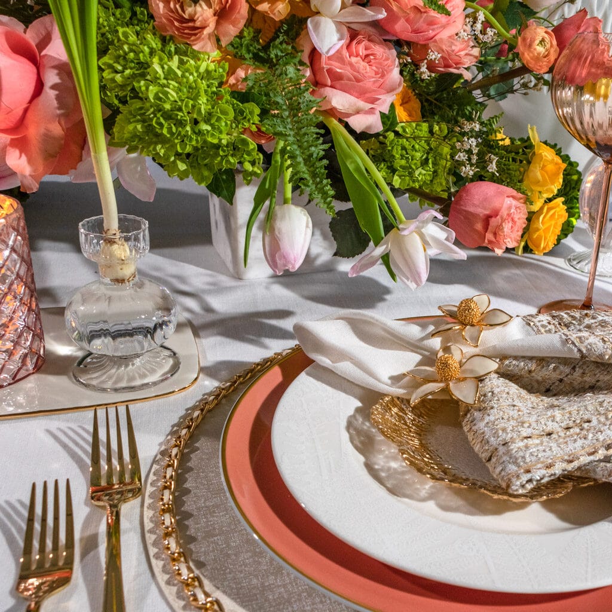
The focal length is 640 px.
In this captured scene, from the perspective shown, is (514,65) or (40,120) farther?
(514,65)

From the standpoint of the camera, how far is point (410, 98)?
762 mm

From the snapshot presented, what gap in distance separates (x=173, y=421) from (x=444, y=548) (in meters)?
0.26

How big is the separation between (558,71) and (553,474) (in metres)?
0.44

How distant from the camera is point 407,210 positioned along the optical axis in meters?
1.01

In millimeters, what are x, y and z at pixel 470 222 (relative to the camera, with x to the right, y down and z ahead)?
(178, -90, 693)

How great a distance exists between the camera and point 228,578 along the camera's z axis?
0.39 meters

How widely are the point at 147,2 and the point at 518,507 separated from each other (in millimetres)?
518

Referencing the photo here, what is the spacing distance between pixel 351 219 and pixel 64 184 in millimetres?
598

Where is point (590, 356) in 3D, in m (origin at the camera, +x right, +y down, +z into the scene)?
(0.22, 0.04, 0.49)

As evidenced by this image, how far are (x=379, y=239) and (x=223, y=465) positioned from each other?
11.7 inches

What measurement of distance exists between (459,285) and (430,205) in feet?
0.51

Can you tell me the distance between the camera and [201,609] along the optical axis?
0.37 metres

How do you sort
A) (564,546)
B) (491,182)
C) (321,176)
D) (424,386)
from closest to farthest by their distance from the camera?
1. (564,546)
2. (424,386)
3. (321,176)
4. (491,182)

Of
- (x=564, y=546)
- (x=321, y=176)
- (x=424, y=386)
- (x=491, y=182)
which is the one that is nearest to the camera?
(x=564, y=546)

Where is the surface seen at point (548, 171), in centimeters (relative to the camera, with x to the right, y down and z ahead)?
(27, -15, 72)

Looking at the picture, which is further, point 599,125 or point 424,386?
point 599,125

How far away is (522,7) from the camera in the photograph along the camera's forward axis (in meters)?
0.80

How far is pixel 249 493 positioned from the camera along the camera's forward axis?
1.37ft

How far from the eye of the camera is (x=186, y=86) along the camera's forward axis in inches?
21.5

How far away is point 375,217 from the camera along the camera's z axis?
631 mm

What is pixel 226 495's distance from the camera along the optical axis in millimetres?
453
